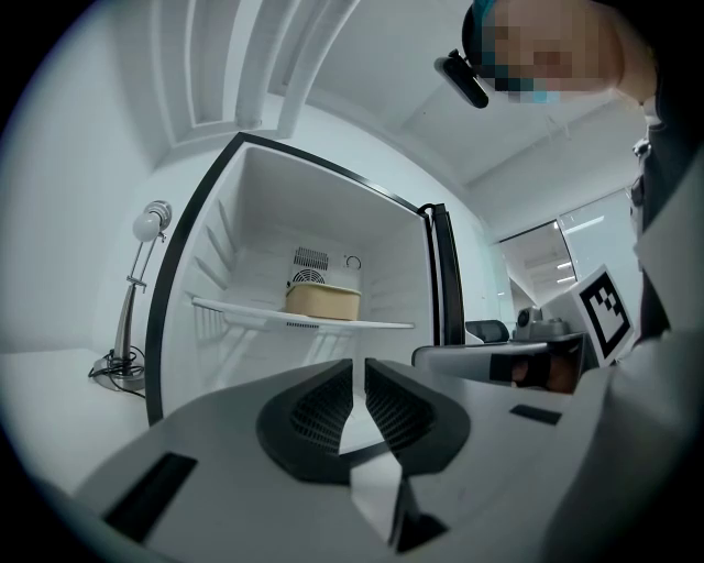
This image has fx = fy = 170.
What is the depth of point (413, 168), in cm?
125.0
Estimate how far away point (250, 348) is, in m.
0.305
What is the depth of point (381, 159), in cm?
103.3
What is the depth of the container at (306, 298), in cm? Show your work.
Real size ≈ 4.7 cm
Opposite edges: (320, 317), (325, 284)
Size in pixels = sqrt((325 - 320)^2 + (317 - 284)^2) = 33 px
Distance = focal length * real size / size in pixels = 170 * 4.7 / 33 = 24.2 cm
